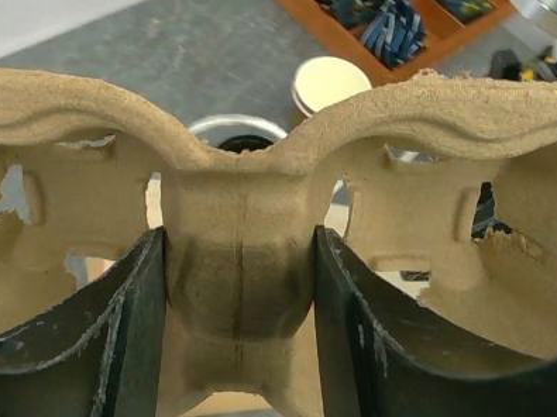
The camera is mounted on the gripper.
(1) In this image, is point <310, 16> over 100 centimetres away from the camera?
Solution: no
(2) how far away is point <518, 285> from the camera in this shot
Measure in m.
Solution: 0.169 metres
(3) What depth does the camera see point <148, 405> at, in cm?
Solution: 11.4 centimetres
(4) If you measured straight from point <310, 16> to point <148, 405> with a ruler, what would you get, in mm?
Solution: 748 millimetres
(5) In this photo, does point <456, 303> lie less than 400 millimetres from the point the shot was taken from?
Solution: yes
